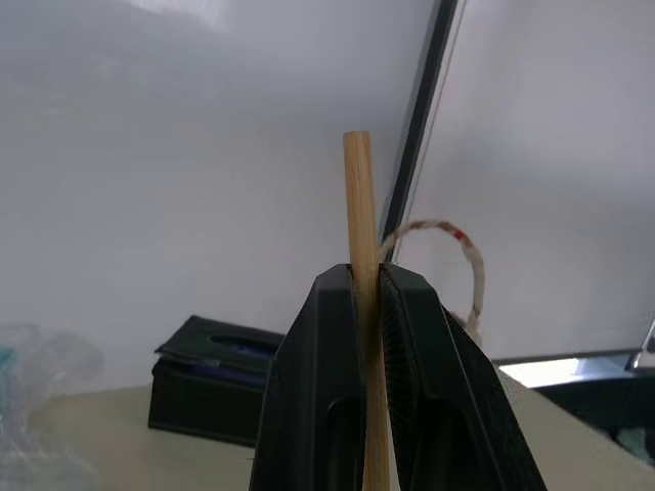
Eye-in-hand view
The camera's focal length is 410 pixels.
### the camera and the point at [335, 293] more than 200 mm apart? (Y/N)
N

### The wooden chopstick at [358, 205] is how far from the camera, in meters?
0.096 m

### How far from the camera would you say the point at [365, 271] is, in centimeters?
9.4 cm

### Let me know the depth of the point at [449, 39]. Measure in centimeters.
72.4 cm

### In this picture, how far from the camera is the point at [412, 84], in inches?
29.0 in

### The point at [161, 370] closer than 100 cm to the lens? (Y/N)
Y

